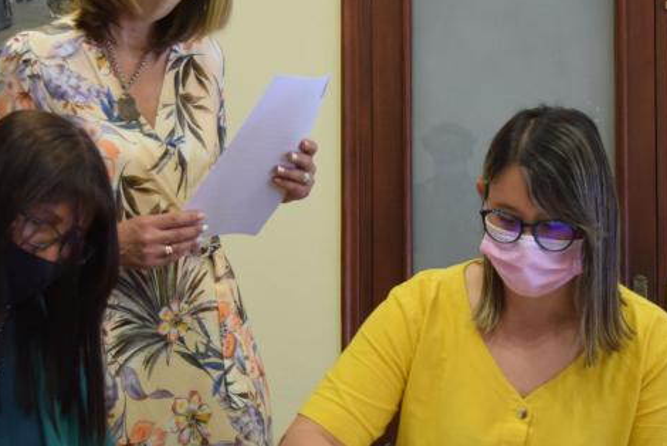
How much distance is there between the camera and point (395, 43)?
11.1ft

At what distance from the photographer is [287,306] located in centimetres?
338

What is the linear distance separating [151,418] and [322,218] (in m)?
1.41

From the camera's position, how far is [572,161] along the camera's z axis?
1749 mm

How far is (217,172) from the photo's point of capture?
2.01 m

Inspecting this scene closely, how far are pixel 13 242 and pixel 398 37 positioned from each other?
1929 millimetres

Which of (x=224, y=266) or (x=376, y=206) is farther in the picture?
(x=376, y=206)

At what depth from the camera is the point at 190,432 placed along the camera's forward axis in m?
2.04

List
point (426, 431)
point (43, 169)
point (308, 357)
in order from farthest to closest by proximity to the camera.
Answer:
point (308, 357), point (426, 431), point (43, 169)

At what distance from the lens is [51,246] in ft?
5.29

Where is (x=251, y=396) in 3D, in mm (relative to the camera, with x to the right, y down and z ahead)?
(-127, 272, 2069)

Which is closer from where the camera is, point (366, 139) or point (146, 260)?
point (146, 260)

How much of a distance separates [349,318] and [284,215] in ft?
1.03

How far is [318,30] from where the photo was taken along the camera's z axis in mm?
3385

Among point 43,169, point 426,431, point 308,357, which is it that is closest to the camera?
point 43,169

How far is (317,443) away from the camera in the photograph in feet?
5.90

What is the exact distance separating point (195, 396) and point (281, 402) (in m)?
1.39

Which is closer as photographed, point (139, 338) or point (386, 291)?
point (139, 338)

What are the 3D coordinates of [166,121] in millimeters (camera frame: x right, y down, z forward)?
(-270, -164, 2141)

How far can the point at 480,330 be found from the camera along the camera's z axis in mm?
1886

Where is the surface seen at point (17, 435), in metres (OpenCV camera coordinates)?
(-0.40, 0.27, 1.68)

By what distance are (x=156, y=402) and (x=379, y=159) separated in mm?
1484

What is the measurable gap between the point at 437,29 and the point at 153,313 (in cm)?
162
